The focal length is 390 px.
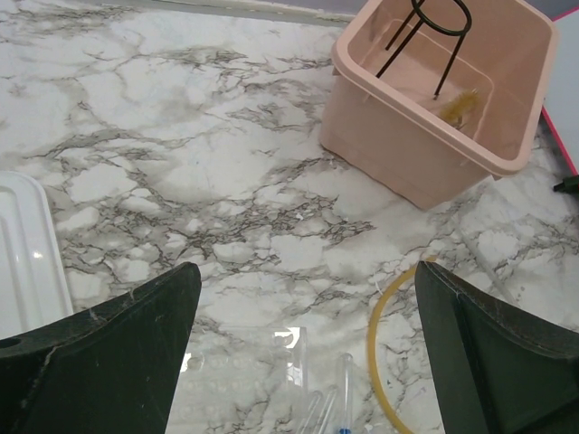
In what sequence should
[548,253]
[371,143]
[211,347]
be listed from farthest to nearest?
[548,253]
[371,143]
[211,347]

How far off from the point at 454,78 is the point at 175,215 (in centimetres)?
45.5

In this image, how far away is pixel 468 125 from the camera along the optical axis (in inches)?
21.49

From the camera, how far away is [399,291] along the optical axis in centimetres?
42.6

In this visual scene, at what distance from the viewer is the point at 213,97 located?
1.574 feet

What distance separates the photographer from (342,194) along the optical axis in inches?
18.18

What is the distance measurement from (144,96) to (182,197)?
0.134 metres

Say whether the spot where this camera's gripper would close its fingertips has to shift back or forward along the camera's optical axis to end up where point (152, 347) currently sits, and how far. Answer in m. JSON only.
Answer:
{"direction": "back", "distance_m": 0.039}

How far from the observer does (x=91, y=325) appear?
0.295 feet

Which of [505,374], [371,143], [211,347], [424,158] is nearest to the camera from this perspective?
[505,374]

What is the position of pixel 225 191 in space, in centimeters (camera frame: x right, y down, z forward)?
(-6.7, -2.8, 43.1)

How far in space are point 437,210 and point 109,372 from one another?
46.0 cm

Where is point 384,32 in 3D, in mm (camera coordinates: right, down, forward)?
(135, -263, 547)

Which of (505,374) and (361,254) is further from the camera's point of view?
(361,254)

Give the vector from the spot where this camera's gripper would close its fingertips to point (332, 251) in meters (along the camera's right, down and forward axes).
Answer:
(0.040, 0.018, 0.279)

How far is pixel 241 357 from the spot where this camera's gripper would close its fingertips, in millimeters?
246

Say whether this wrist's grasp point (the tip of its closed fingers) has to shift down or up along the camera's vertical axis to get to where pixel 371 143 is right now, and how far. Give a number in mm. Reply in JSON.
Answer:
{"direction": "up", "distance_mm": 101}

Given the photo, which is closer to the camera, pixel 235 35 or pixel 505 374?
pixel 505 374

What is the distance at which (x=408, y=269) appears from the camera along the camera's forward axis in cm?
43.9

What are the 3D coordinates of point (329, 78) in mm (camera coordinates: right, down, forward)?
(56, -191, 537)

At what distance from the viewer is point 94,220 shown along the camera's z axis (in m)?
0.388

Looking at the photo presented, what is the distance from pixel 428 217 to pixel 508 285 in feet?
0.433

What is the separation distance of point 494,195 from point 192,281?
49.6 centimetres

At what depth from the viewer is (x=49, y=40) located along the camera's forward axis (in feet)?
1.513

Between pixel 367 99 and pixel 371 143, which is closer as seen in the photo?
pixel 367 99

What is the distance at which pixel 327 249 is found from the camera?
42.9 cm

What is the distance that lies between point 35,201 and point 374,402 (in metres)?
0.365
